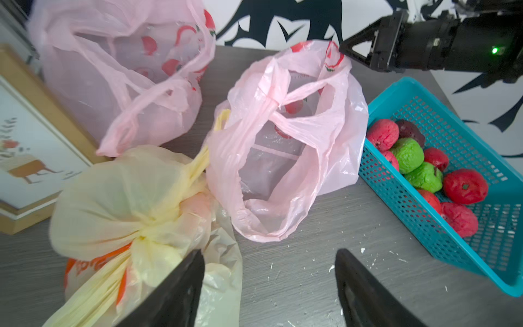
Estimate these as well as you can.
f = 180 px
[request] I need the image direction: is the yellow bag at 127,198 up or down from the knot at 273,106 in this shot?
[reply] Down
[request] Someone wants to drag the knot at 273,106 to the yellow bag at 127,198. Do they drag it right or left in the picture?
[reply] Left
